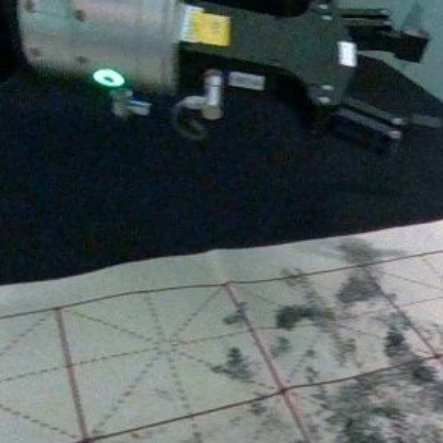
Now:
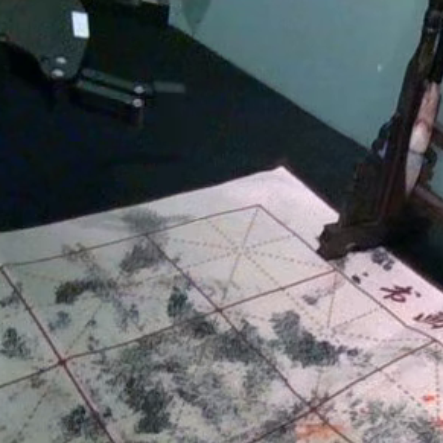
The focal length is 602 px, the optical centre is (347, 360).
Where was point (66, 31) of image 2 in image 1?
[334, 59]
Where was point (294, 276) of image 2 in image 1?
out of view
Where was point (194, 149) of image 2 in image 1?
[407, 184]
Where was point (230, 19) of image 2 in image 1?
out of view
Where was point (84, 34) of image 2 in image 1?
[351, 63]
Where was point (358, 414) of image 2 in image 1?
out of view
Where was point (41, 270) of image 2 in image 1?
[263, 291]
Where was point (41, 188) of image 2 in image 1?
[264, 209]
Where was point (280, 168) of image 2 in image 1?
out of view
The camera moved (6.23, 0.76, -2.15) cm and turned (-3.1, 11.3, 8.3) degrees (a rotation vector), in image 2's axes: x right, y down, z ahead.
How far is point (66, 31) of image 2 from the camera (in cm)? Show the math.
In image 1: (334, 59)
Lens distortion: too large to triangulate
Depth by eye ≈ 33.5 cm
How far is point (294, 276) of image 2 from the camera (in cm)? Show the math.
In image 1: out of view, so can't triangulate
Depth by eye ≈ 42.0 cm
